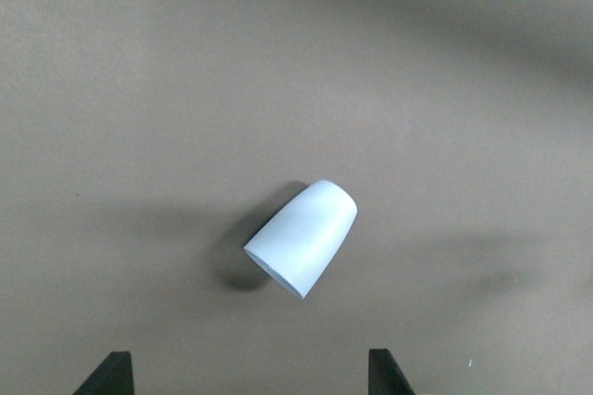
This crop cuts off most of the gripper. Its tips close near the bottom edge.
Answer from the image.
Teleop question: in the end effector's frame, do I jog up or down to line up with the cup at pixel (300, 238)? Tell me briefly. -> It's up.
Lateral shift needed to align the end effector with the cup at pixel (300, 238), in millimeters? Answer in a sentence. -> The side offset from the fingertips to the cup at pixel (300, 238) works out to 31 millimeters right.
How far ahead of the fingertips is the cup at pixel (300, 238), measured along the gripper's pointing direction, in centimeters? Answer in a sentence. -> To be level with the cup at pixel (300, 238), the gripper must still advance 21.3 centimeters.
